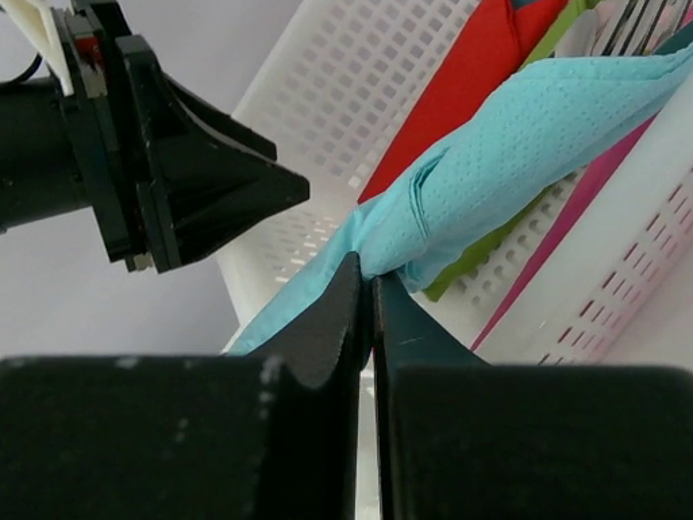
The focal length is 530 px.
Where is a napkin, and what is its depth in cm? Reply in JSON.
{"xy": [562, 110], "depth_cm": 11.4}
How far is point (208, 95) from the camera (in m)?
0.404
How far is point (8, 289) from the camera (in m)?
0.421
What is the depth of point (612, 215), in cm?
15.3
